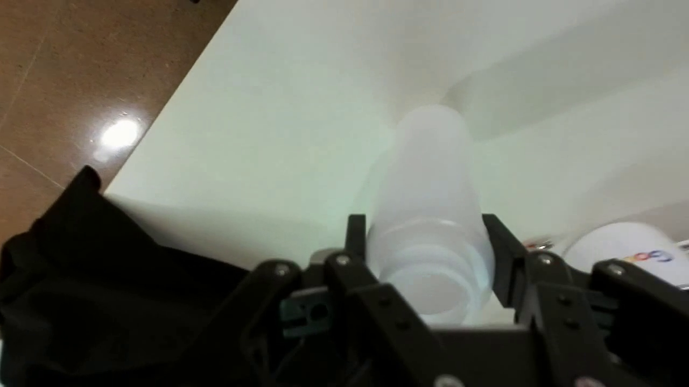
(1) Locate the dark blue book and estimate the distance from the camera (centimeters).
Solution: I can't find the dark blue book in this picture.
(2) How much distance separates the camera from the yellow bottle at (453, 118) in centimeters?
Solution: I don't see the yellow bottle anywhere in the frame.
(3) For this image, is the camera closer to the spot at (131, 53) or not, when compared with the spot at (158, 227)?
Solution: Nope.
